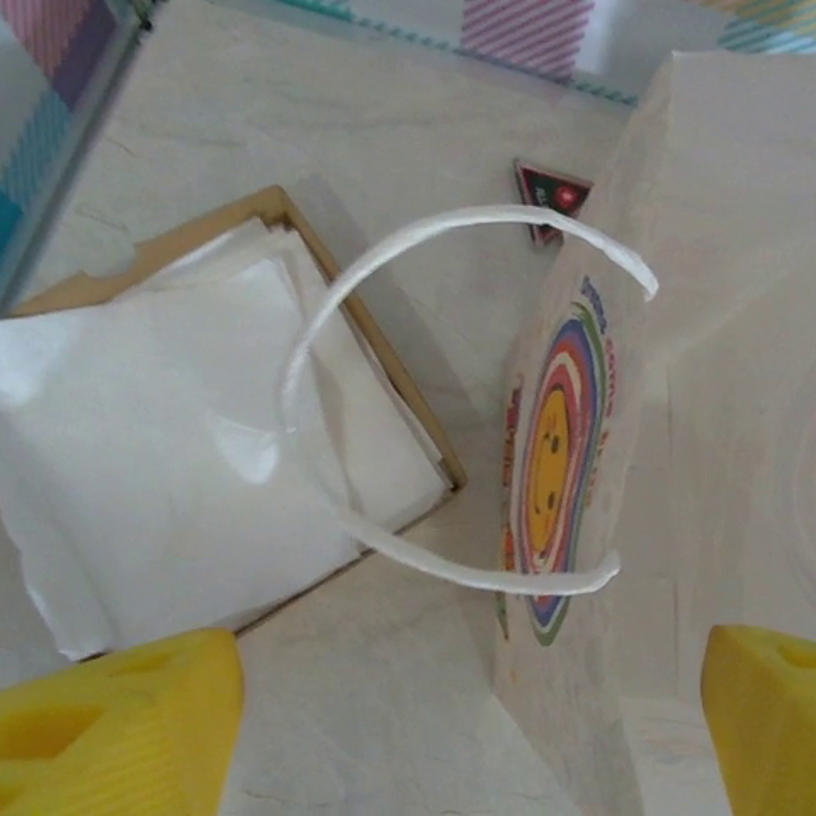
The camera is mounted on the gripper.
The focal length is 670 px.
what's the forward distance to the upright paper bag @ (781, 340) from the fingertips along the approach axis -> 22.1 centimeters
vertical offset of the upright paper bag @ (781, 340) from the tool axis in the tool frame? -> Down 3.3 centimeters
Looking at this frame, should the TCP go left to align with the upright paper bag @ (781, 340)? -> No
